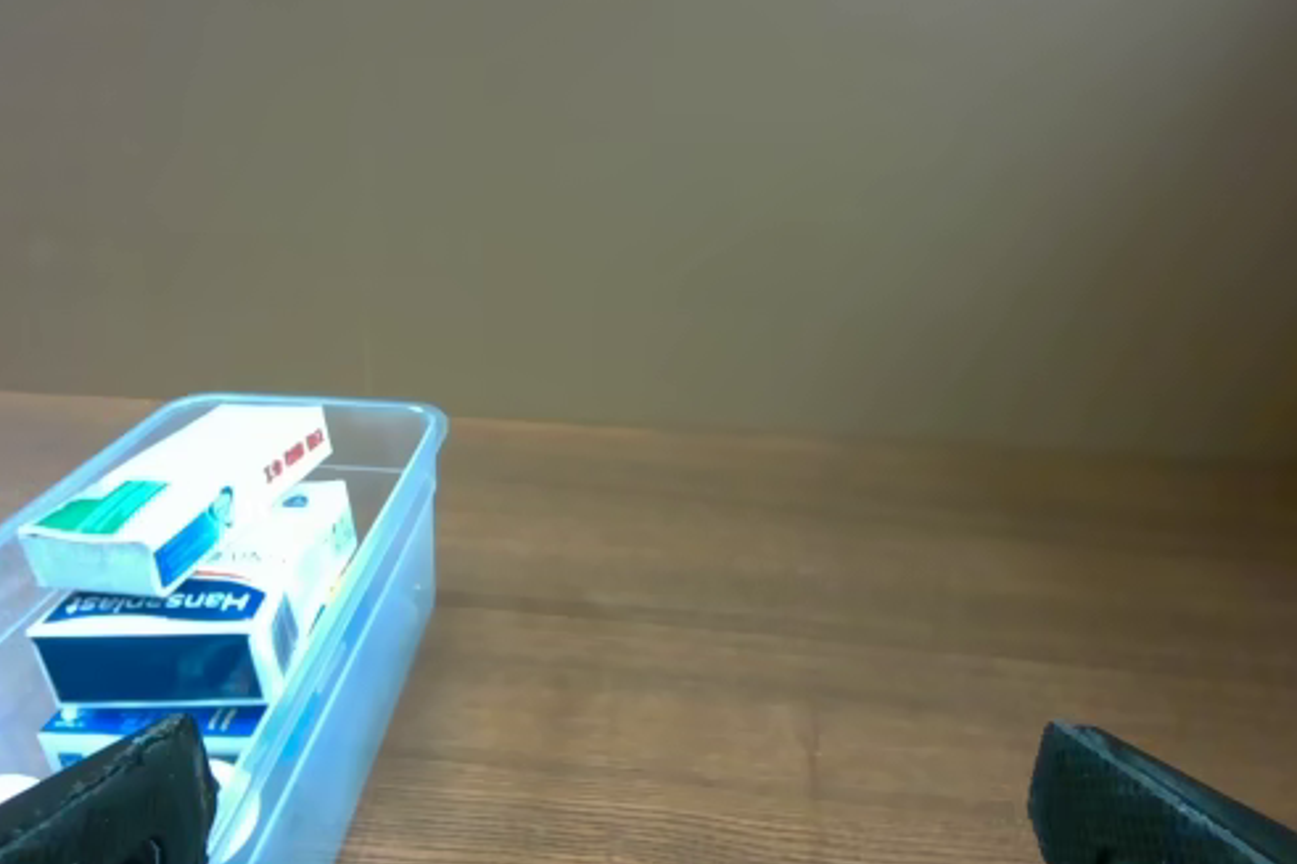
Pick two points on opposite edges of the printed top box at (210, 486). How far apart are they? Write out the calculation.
Actual size ≈ 12.3 cm
Edges: (53, 586), (323, 416)
Apparent size = √((323 - 53)² + (586 - 416)²) = 319 px
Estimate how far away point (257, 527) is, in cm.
33.6
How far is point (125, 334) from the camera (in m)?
0.619
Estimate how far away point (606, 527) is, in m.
0.504
